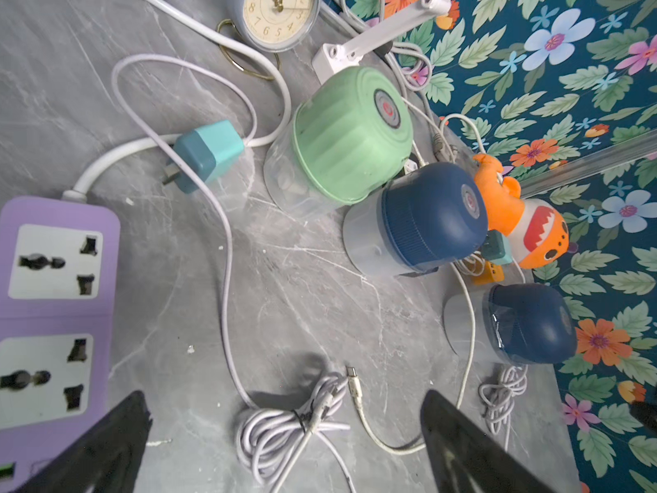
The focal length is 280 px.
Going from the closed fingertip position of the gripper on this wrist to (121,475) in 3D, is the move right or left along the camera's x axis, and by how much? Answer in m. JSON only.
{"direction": "left", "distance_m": 0.047}

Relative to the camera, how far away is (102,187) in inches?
6.37

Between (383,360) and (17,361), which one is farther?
(383,360)

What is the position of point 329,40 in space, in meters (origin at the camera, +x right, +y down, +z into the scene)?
(-0.001, -0.276, 0.400)

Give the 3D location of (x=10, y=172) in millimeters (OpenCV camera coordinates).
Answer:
(-180, -39, 131)

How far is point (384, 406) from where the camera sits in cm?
28.2

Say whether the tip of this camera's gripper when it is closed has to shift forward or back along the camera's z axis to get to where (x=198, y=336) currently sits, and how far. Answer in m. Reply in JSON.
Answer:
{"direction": "forward", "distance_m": 0.086}

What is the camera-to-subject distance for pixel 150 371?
0.510ft

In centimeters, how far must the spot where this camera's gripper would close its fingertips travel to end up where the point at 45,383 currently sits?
11.1

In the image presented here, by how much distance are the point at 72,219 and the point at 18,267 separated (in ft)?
0.099

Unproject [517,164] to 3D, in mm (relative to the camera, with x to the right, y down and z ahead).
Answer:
(457, -187, 754)

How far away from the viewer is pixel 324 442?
0.739ft

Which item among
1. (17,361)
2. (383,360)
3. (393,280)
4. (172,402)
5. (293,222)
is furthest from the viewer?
(393,280)

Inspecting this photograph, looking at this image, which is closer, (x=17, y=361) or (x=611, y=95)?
(x=17, y=361)

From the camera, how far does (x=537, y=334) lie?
326mm

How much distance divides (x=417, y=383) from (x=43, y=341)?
33.1 centimetres

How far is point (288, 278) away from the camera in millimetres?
244

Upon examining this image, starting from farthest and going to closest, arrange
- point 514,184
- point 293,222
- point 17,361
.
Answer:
1. point 514,184
2. point 293,222
3. point 17,361

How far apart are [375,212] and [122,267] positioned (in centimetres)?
21.1

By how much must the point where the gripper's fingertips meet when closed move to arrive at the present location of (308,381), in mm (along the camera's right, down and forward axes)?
(-5, 55, 136)

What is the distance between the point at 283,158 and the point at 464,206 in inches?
6.00

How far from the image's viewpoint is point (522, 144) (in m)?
0.696

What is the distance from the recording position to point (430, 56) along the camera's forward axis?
1.709ft

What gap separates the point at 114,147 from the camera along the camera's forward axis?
0.566 ft

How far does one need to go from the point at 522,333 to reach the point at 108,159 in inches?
16.39

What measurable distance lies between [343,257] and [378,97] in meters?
0.149

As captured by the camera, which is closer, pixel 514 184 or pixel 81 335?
pixel 81 335
